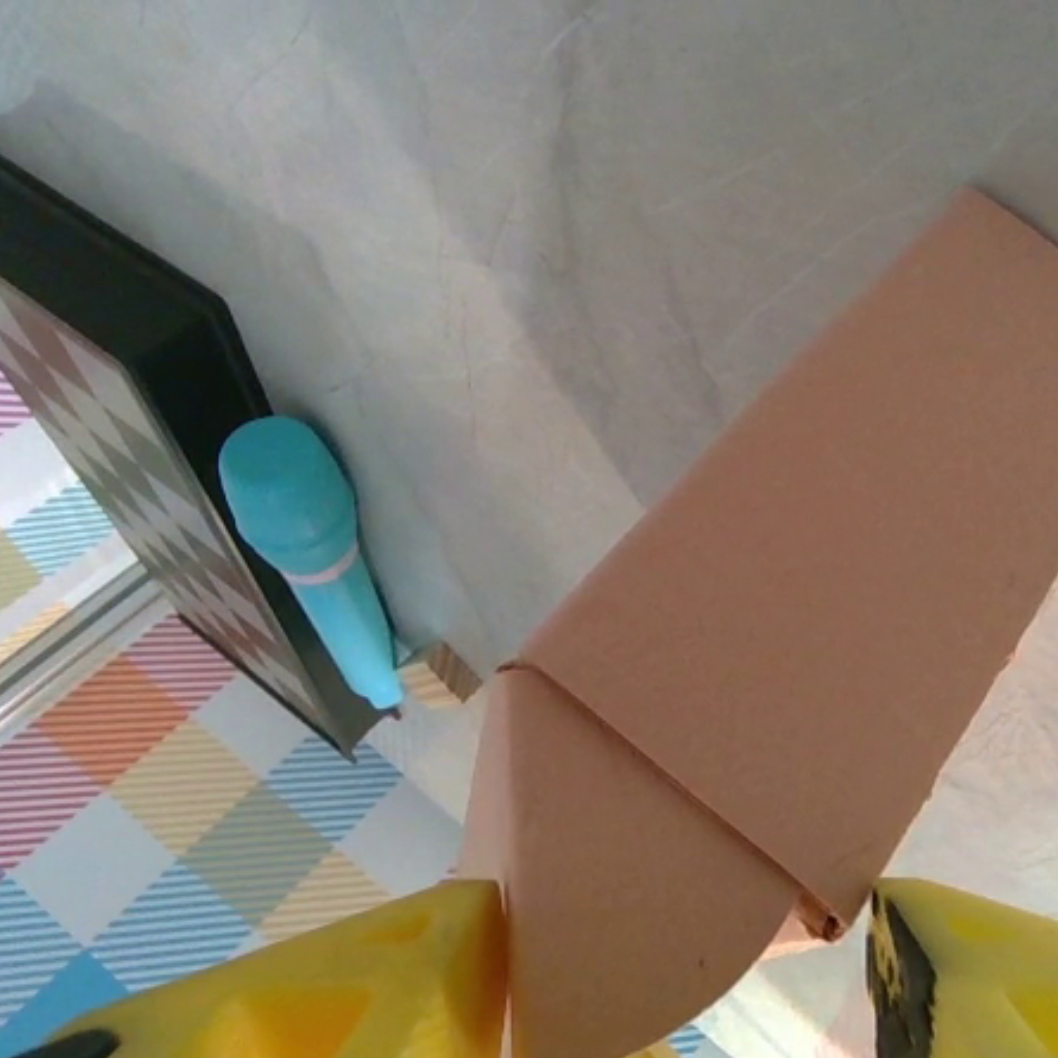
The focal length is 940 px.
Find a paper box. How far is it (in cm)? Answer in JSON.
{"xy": [721, 735], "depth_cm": 9.2}
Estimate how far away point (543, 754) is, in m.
0.09
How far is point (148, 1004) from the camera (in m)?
0.07
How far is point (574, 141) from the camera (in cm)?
18.2
